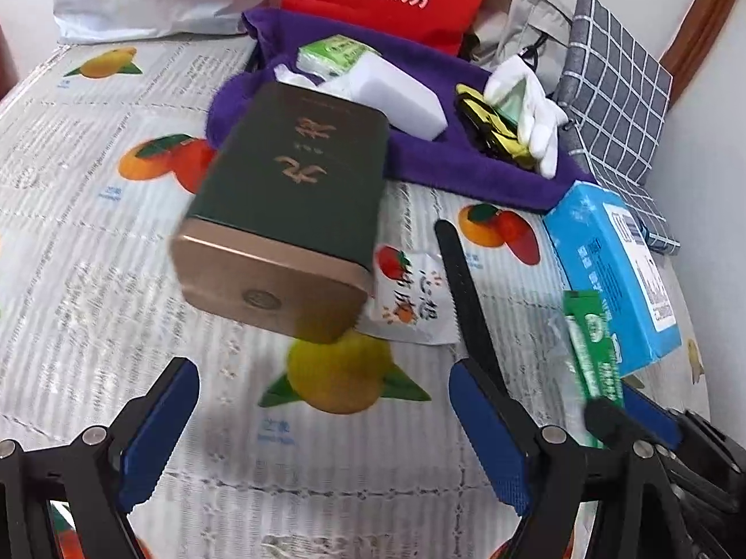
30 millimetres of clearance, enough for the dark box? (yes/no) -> no
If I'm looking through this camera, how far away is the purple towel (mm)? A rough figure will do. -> 233 millimetres
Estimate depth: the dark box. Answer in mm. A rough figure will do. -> 136 millimetres
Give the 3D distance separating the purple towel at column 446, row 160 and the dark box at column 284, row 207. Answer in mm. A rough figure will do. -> 150 millimetres
